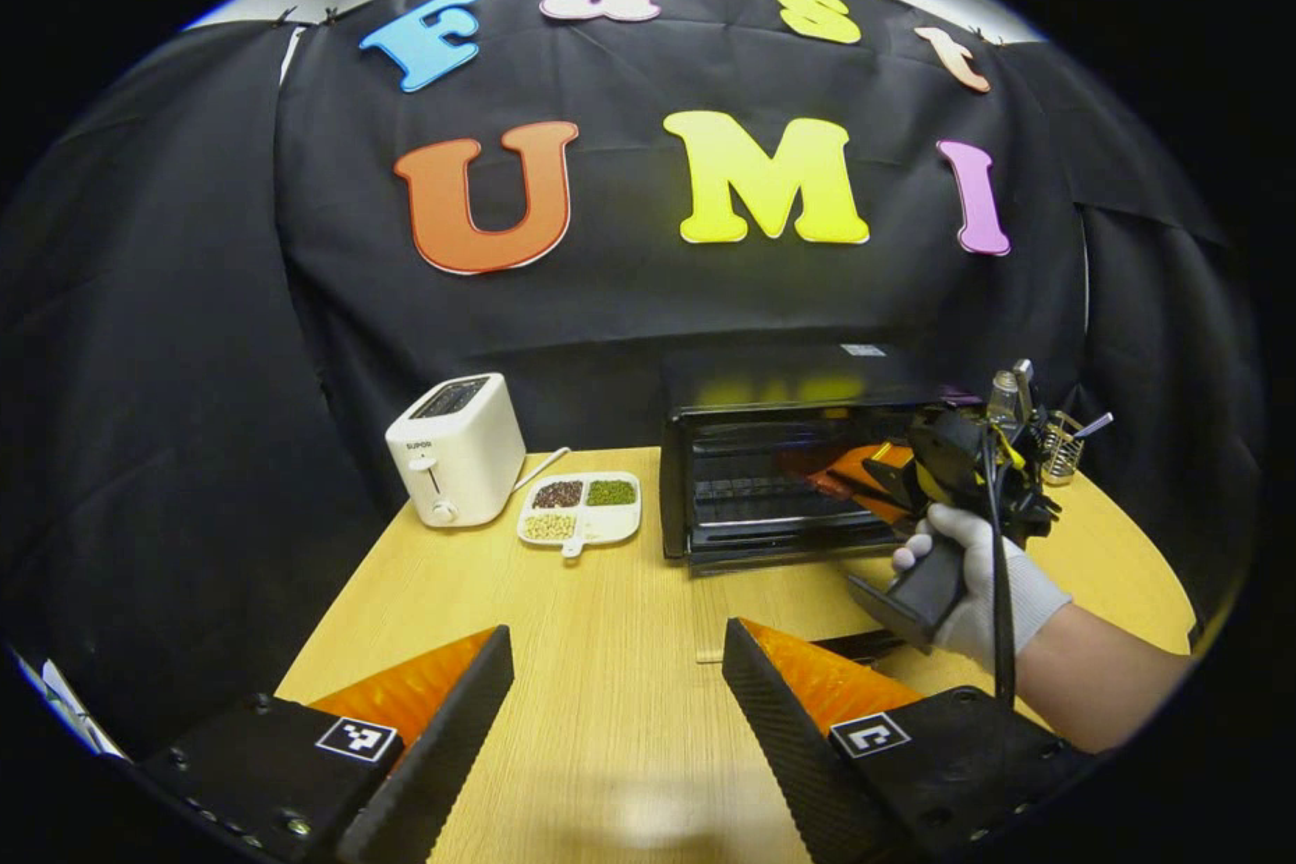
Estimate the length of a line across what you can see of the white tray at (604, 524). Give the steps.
True size ~ 15.1 cm
Edges: (517, 520), (640, 510)
Size in pixels = sqrt((640 - 517)**2 + (520 - 510)**2) = 123 px
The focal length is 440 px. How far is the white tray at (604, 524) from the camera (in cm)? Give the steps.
Depth = focal length * true size / size in pixels = 440 * 15.1 / 123 = 54.0 cm
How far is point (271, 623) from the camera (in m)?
0.533
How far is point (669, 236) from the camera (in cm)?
63.1
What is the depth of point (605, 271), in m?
0.651
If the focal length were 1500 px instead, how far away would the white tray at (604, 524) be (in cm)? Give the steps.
Depth = focal length * true size / size in pixels = 1500 * 15.1 / 123 = 184.1 cm
